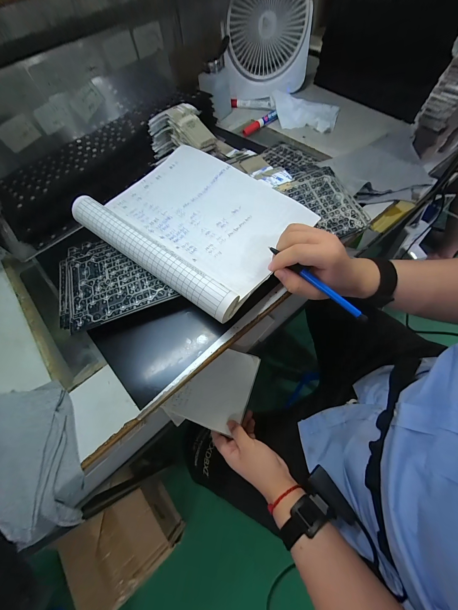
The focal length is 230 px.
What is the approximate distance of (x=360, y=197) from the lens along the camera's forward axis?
399 mm

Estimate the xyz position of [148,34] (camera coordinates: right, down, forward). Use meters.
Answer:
(-0.152, -0.514, 0.443)

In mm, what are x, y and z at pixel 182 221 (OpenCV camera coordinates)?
(-70, -128, 356)

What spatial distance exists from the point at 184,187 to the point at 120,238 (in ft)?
0.491

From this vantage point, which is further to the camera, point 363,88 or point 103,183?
point 363,88

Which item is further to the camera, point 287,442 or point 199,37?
point 199,37

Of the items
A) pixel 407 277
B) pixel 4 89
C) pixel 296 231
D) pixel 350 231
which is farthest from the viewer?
pixel 4 89

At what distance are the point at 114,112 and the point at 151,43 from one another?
14.3cm

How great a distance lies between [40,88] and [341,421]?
77.9cm

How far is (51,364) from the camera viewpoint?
0.314 m

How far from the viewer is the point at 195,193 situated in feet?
1.262

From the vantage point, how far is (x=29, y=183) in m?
0.419

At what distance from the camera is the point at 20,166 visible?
0.449 m

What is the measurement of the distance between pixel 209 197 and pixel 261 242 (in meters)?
0.124

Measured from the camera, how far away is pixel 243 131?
52.0 centimetres

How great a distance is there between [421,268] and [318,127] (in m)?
0.409

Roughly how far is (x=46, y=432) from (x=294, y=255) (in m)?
0.342

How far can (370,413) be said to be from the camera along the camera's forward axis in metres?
0.359

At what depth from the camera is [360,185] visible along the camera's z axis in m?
0.383

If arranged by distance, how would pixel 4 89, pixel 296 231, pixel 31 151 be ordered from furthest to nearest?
pixel 31 151, pixel 4 89, pixel 296 231

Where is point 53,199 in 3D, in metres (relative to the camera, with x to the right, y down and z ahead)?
(-0.311, -0.188, 0.415)

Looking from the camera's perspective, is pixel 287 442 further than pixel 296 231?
Yes

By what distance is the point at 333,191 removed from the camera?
364 millimetres
